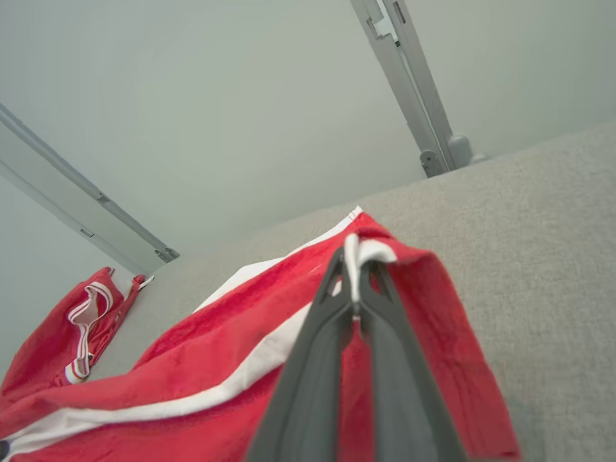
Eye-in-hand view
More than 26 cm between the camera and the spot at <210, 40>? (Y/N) Y
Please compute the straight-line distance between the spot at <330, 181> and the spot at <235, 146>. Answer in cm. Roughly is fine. About 22 cm
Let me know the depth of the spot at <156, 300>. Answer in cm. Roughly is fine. About 52 cm
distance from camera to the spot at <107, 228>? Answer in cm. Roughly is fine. About 101 cm
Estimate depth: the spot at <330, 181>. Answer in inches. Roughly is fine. About 28 in
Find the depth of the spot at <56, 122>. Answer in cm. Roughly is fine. About 81 cm
